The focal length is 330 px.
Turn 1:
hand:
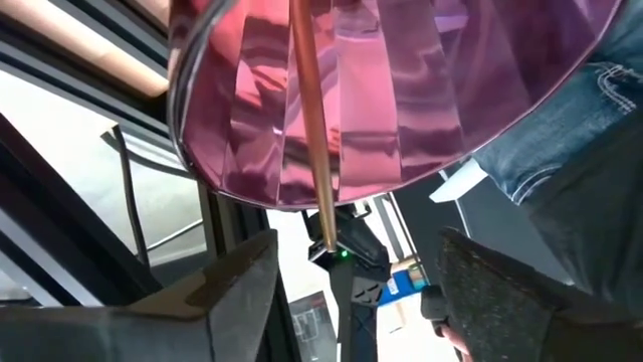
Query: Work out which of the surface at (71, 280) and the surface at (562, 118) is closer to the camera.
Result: the surface at (71, 280)
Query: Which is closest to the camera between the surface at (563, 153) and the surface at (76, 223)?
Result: the surface at (76, 223)
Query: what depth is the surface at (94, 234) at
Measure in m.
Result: 0.106 metres
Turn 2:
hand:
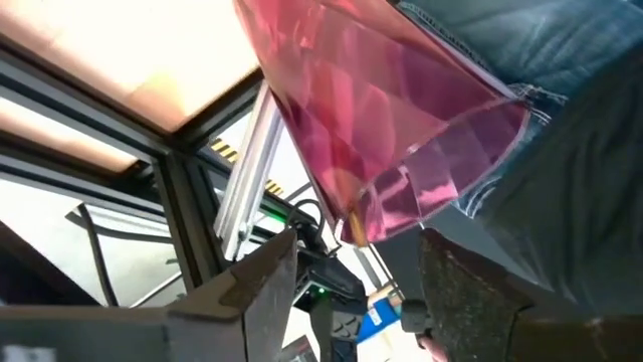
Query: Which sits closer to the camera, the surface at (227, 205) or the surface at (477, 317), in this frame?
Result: the surface at (477, 317)
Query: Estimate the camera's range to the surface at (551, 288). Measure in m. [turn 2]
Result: 0.476 metres
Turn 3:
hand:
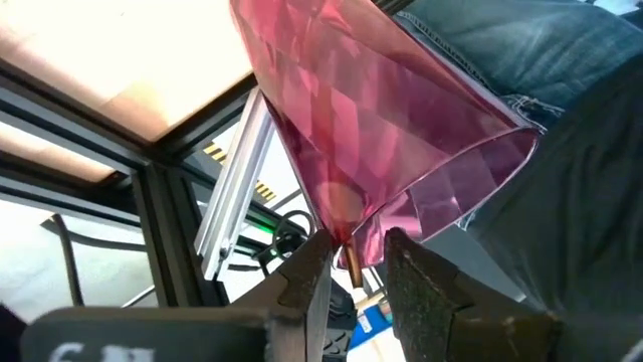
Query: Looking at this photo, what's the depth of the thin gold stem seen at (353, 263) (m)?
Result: 0.104 metres
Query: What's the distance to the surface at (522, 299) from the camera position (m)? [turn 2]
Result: 0.061 metres
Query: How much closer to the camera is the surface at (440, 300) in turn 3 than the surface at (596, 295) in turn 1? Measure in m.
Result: 0.369 metres
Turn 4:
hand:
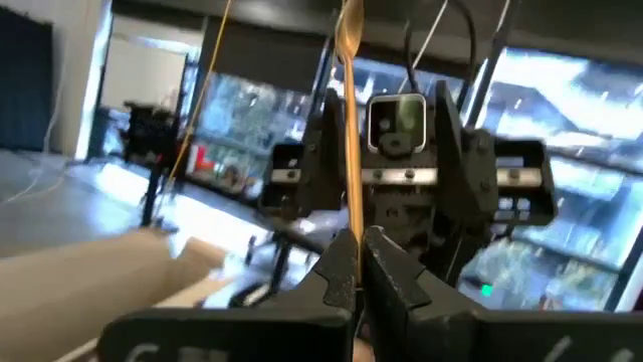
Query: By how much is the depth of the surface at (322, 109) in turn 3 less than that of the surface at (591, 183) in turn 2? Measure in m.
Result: 0.318 metres
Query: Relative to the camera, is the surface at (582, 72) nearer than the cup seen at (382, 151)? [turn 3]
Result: no
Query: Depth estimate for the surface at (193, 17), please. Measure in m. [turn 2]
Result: 0.198 metres
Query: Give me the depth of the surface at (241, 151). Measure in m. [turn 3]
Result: 0.230 metres
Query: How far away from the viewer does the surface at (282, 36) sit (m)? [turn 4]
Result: 3.322 metres
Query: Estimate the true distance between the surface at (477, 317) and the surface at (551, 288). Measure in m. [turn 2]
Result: 0.522 metres
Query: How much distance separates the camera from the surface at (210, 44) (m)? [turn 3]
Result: 0.207 metres
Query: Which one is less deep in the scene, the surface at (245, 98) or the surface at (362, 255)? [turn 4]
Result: the surface at (362, 255)
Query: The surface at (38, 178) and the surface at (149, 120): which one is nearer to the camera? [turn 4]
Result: the surface at (149, 120)
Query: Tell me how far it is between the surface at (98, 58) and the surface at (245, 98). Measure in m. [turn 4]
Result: 1.817 metres
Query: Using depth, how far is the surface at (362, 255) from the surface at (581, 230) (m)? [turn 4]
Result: 3.691 metres
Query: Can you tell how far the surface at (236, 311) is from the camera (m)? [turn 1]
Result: 0.071 metres
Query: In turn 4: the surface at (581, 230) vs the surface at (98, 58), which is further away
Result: the surface at (98, 58)
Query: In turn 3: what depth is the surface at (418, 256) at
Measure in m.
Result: 0.082 metres
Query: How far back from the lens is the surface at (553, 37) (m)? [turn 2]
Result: 0.493 metres
